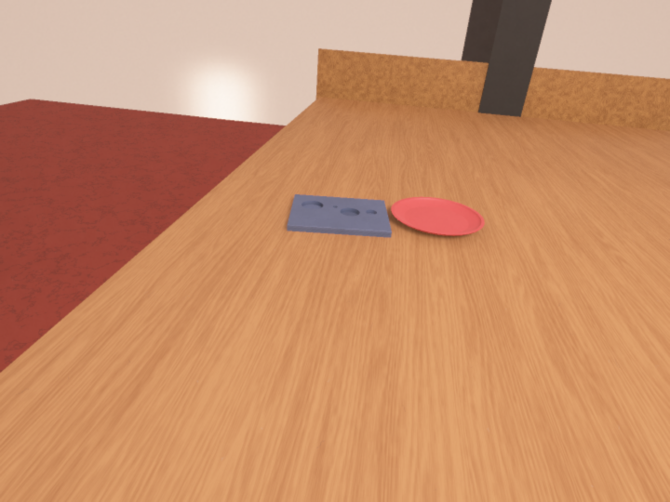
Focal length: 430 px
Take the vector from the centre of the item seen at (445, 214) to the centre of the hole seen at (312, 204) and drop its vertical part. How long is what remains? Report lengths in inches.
around 7.4 in
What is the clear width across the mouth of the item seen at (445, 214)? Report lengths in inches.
around 5.1 in
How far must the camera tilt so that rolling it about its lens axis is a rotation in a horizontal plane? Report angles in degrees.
around 61 degrees
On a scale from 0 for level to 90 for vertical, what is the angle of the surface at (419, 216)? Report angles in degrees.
around 0 degrees
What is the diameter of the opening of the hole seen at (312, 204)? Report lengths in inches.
around 1.3 in
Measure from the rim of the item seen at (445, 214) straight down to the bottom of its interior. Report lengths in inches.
around 0.3 in
